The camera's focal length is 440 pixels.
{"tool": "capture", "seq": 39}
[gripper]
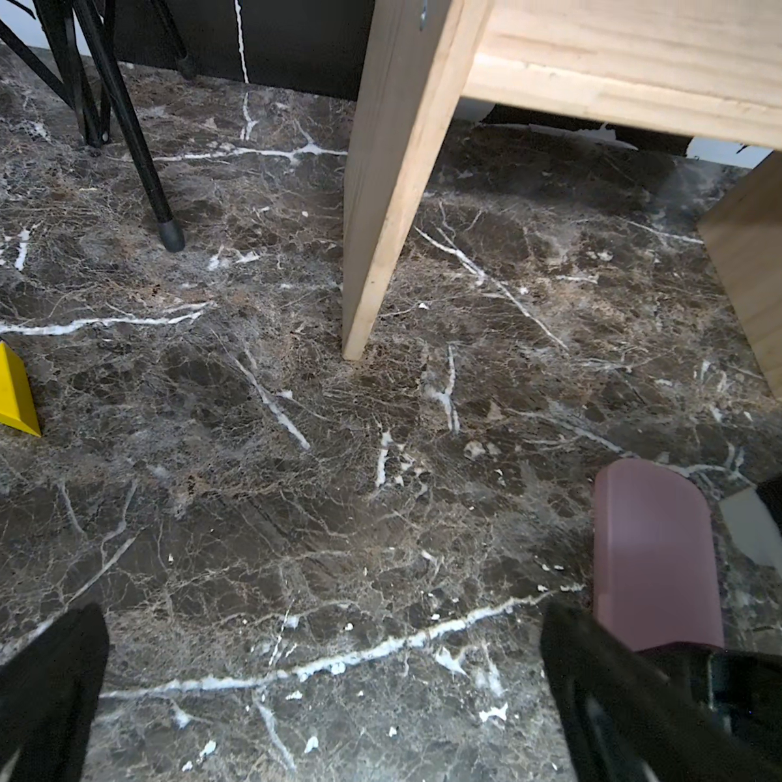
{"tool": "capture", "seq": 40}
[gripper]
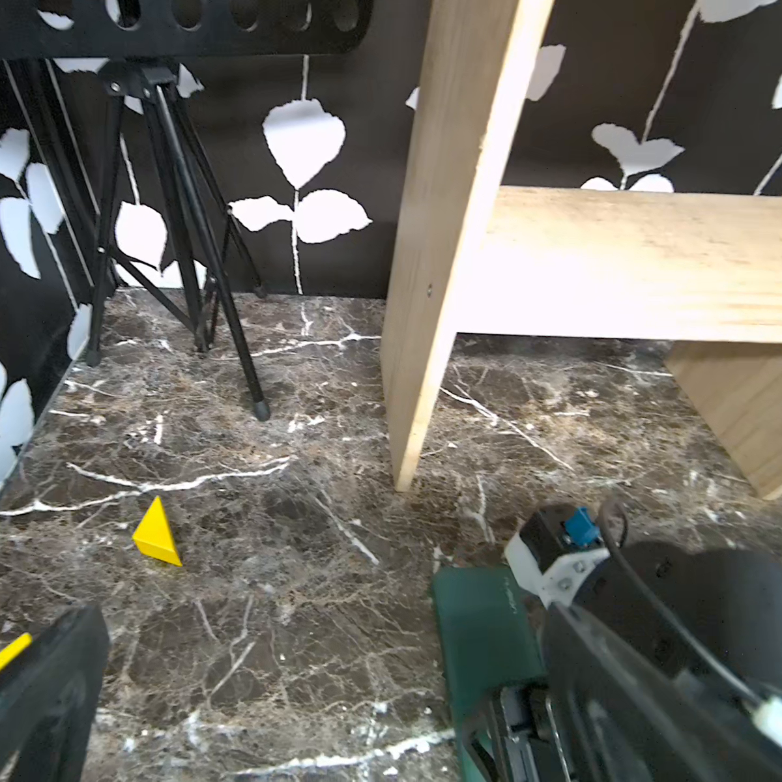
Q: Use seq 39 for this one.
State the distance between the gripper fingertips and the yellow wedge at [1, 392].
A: approximately 26.6 cm
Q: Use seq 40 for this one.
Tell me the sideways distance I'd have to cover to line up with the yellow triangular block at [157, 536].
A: 14.9 cm to the left
